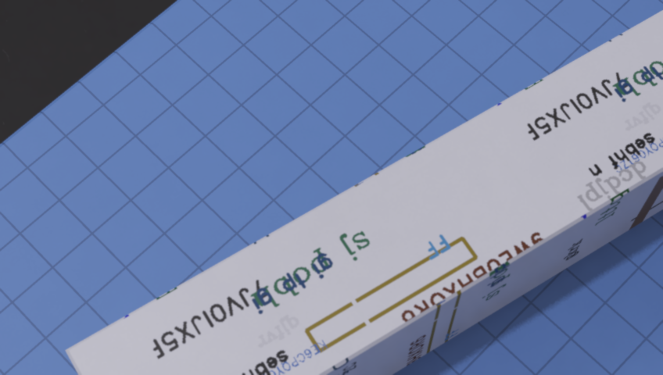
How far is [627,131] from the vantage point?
13.03 inches

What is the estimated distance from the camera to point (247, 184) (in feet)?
1.228

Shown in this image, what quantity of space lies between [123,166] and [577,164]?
0.140 meters

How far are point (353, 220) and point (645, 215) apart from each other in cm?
9.7

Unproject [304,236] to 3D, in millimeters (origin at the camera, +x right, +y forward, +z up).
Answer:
(-7, 319, -13)

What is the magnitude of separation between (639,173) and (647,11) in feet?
0.305

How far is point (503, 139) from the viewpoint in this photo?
33.0cm

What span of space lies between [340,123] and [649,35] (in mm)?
98

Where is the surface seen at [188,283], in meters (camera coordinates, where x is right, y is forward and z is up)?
(-0.037, 0.314, -0.025)

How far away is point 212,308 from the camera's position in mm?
311

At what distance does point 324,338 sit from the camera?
0.308 metres

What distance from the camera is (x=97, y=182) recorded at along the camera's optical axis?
375mm

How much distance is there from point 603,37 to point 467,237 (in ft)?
0.363

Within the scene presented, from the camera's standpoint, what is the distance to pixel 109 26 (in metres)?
1.227

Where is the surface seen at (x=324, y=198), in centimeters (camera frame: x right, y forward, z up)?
(-0.2, 37.2, -0.3)

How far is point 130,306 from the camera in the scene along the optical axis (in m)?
0.359

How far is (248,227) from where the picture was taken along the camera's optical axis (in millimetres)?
369

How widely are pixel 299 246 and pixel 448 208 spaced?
0.041 m
